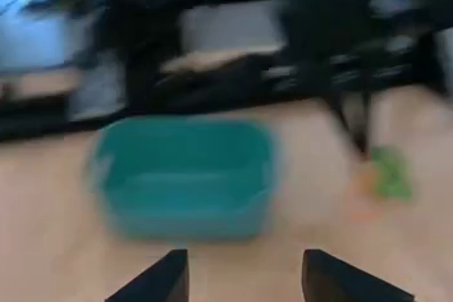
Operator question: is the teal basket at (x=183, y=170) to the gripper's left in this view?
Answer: yes
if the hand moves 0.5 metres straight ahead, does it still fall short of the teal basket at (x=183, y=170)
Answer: no
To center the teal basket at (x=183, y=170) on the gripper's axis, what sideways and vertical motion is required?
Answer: 0.038 metres to the left, 0.055 metres down
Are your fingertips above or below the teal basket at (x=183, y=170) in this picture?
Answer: below
